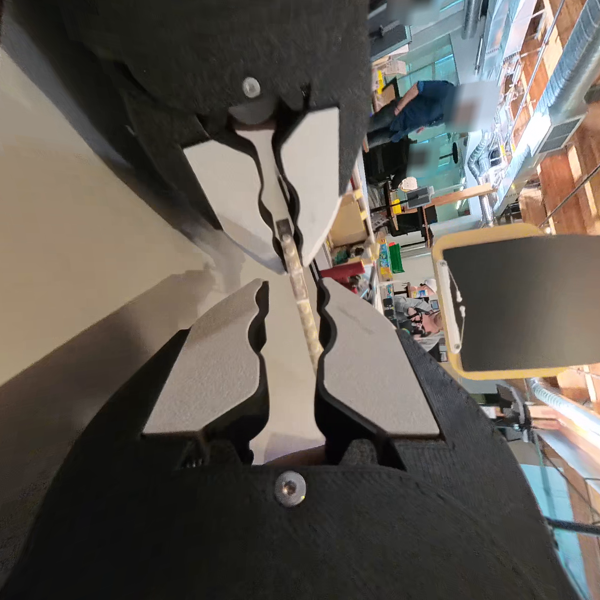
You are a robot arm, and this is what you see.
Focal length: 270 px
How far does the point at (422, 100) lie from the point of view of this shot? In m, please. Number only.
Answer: 1.196
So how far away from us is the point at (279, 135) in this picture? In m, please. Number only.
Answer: 0.118
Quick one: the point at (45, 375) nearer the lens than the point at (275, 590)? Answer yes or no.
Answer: No.
